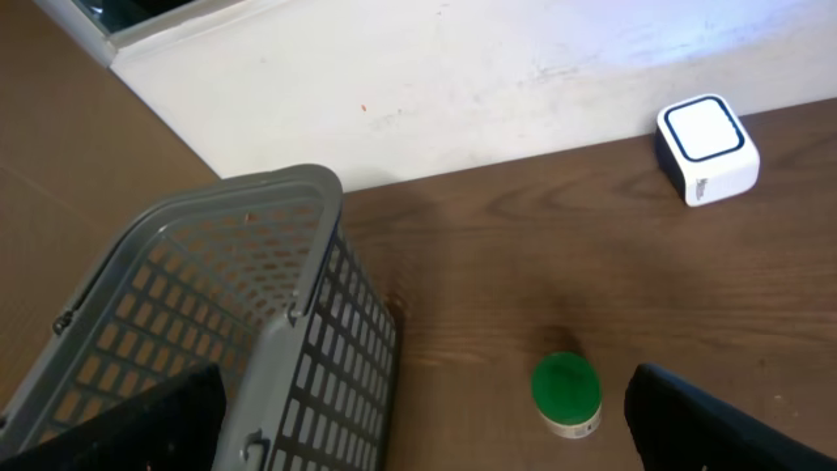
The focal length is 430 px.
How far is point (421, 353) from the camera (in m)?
0.574
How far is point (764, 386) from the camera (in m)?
0.424
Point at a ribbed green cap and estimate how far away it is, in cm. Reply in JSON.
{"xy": [565, 380], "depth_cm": 41.5}
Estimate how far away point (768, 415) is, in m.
0.410
